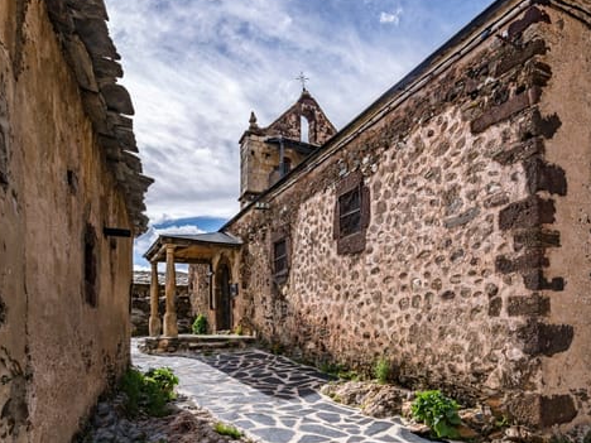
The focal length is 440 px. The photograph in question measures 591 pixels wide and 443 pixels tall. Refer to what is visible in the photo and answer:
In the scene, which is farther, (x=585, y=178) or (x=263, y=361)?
(x=263, y=361)

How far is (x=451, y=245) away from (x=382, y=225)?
4.90 ft

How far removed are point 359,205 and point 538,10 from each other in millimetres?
3643

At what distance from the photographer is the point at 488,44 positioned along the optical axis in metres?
4.98

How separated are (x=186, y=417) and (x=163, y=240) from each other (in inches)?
321

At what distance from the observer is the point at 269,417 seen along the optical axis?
5322 mm

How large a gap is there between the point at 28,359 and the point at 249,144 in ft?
50.7

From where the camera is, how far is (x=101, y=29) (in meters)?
2.59

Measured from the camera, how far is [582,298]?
4379mm

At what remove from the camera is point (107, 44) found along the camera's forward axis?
2.72 m

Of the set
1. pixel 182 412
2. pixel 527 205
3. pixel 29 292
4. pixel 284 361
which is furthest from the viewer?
pixel 284 361

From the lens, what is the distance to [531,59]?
443 centimetres

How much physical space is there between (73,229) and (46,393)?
3.98ft

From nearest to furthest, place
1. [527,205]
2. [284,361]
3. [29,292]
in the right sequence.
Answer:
[29,292] → [527,205] → [284,361]

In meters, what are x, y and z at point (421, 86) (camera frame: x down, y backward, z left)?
(-1.80, -5.97, -1.68)

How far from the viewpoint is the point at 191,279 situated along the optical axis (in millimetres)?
19454

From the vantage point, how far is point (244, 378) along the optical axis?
7.79m

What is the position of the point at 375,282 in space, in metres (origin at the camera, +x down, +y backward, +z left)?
(0.91, -6.61, -1.20)

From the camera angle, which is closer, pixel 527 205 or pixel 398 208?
pixel 527 205

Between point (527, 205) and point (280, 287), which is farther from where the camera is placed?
point (280, 287)

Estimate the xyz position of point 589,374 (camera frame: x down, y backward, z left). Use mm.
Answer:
(1511, -4335, -2898)

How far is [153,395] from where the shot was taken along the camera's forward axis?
5441 mm

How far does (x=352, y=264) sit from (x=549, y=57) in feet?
13.1
